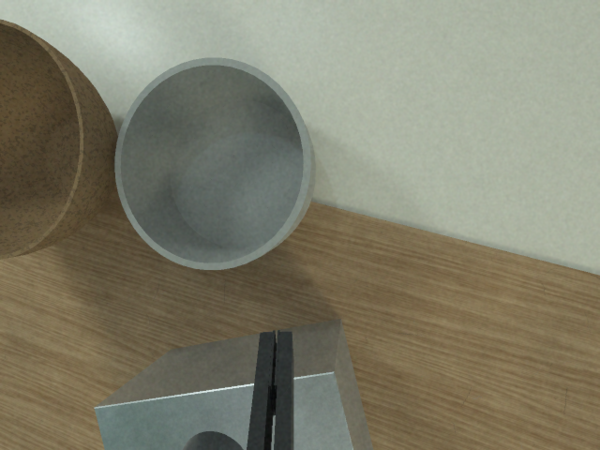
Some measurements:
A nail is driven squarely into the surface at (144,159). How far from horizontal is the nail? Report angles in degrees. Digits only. 3
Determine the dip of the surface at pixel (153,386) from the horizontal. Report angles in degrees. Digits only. 90
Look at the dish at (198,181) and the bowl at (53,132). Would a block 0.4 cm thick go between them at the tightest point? yes
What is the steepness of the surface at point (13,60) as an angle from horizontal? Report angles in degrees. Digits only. 65
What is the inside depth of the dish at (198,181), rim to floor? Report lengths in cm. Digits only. 4.1
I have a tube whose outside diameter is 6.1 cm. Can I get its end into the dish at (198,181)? yes
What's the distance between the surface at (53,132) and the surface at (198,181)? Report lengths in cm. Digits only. 12.7
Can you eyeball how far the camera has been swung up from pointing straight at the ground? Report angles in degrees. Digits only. 11
